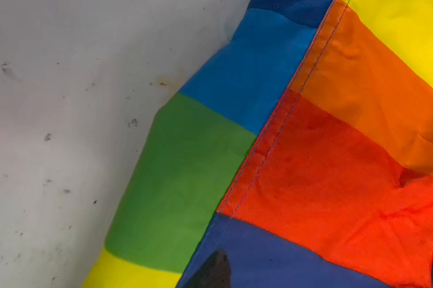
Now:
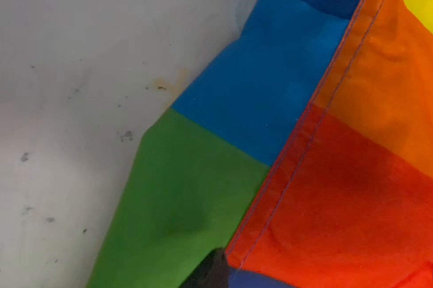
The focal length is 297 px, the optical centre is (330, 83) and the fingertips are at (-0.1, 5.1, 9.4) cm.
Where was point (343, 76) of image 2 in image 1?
[313, 69]
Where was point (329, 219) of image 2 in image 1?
[302, 177]
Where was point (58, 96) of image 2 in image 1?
[77, 88]
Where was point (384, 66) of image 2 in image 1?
[343, 62]
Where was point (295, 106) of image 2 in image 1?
[276, 90]
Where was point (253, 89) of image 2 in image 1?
[243, 78]
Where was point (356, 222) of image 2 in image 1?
[323, 179]
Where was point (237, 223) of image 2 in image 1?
[231, 179]
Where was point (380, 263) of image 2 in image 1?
[341, 212]
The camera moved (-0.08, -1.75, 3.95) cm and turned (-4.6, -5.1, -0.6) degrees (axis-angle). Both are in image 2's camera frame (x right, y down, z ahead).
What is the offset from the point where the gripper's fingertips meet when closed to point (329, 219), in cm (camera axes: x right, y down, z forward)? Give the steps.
Match in image 1: (302, 177)
Lens distortion: small
Without the rotation = (302, 177) rotated by (4.6, 5.1, 0.6) degrees = (328, 151)
Parallax in y = 151 - 219 = -68 px
Pixels from centre = 151 - 83 = 68 px
Depth = (focal length · move down - pixels from centre · move ahead) / parallax = (297 · (-1.75) - 68 · 3.95) / (-68) = (-519.75 - 268.6) / (-68) = -788.35 / (-68) = 11.6 cm
Right of the camera ≈ 0.0 cm
Down from the camera ≈ 4.9 cm
Offset = (right, down, depth) - fingertips = (0.0, 4.9, 11.6) - (-0.1, 5.1, 9.4) = (0.1, -0.2, 2.2) cm
Between the fingers? no
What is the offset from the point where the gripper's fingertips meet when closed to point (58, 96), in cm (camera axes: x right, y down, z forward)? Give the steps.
Match in image 1: (77, 88)
Lens distortion: small
Without the rotation = (77, 88) rotated by (4.6, 5.1, 0.6) degrees = (119, 62)
Parallax in x = 119 - 58 = 61 px
Pixels from centre = 119 - 330 = -211 px
Depth = (focal length · move right - pixels from centre · move ahead) / parallax = (297 · (-0.08) - (-211) · 3.95) / 61 = (-23.76 - (-833.45)) / 61 = 809.69 / 61 = 13.3 cm
Right of the camera = (x - centre x) · depth / focal length = (58 - 330) · 13.3 / 297 = -12.2 cm
Down from the camera = (y - centre y) · depth / focal length = (96 - 83) · 13.3 / 297 = 0.6 cm
Offset = (right, down, depth) - fingertips = (-12.2, 0.6, 13.3) - (-0.1, 5.1, 9.4) = (-12.1, -4.5, 3.9) cm
Between the fingers? no
